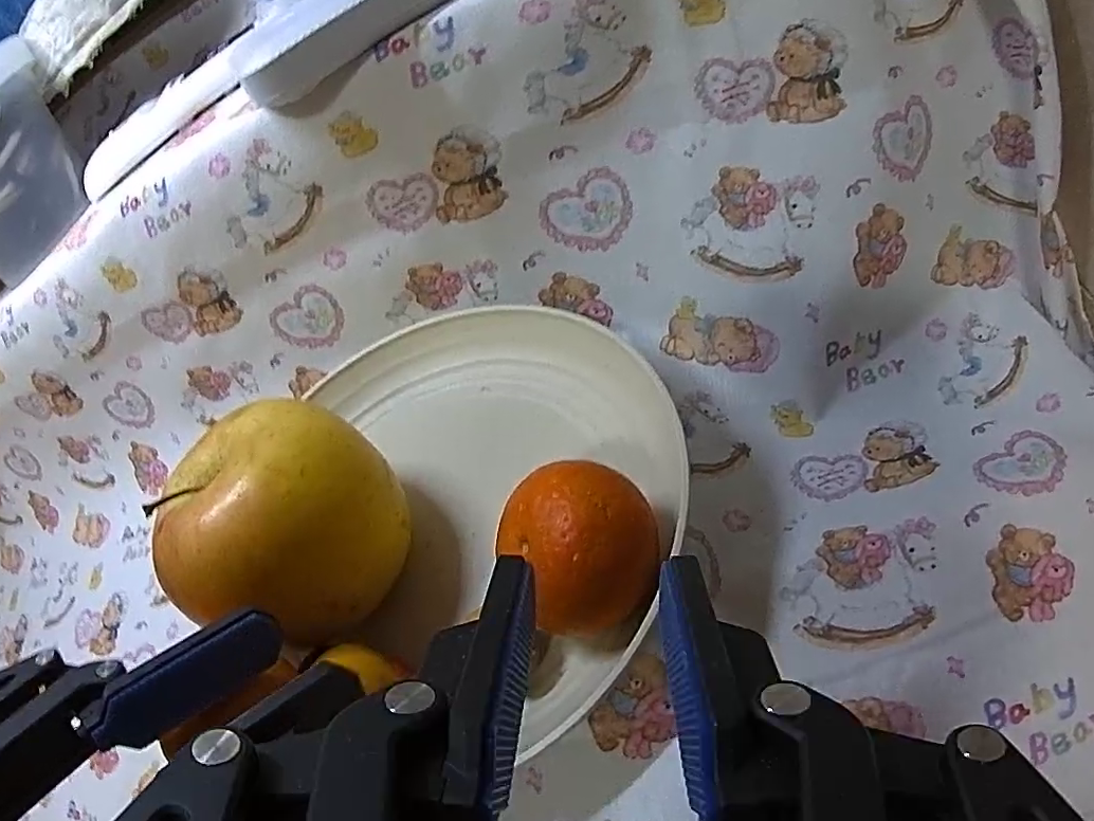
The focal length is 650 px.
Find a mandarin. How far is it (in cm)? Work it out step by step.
Location: (578, 546)
Opposite edges: (556, 635), (601, 464)
Size in pixels = √((601 - 556)² + (635 - 464)²) = 177 px
Real size ≈ 4.9 cm
Distance = focal length × real size / size in pixels = 650 × 4.9 / 177 = 18.0 cm
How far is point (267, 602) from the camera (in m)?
0.166
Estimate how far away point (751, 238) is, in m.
0.234
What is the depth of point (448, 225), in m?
0.245
